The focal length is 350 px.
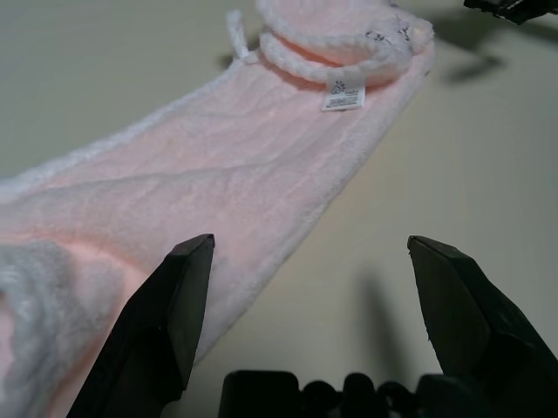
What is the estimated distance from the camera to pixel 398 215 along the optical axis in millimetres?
184

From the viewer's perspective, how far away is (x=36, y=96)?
0.743 ft

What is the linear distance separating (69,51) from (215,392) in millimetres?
276

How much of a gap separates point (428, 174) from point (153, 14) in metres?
0.29

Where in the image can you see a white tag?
[342,95]

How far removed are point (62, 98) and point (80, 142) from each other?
0.05m

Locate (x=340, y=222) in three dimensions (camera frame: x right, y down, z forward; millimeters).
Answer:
(31, 5, 178)

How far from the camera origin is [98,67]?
9.99 inches

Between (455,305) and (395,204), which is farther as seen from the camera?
(395,204)

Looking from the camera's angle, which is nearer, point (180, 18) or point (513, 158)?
point (513, 158)

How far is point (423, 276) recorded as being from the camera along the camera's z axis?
0.361ft

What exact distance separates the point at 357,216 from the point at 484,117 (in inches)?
5.83

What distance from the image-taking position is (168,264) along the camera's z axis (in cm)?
8.8

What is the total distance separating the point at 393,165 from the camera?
209 mm

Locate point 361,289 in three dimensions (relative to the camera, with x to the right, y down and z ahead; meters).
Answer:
(0.037, 0.034, 0.155)

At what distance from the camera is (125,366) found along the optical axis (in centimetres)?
6.2

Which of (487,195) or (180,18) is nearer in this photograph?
(487,195)

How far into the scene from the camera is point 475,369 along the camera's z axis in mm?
77
